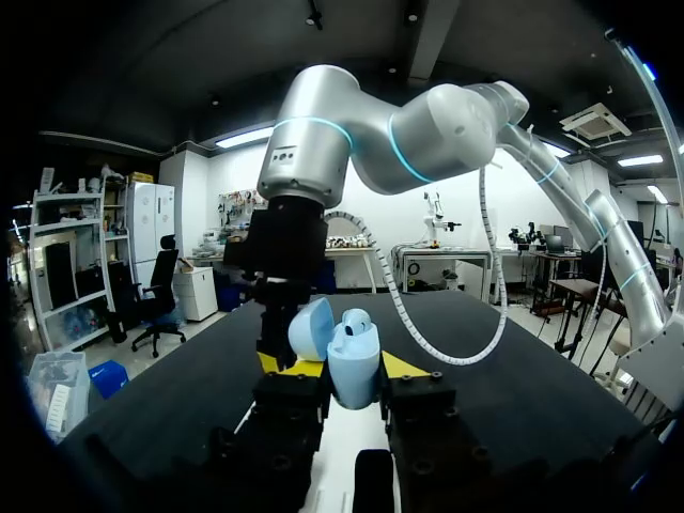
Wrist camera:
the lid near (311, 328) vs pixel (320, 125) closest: the lid near (311, 328)
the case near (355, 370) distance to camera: 0.09 m
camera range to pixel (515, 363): 0.26 m
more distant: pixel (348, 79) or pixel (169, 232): pixel (169, 232)
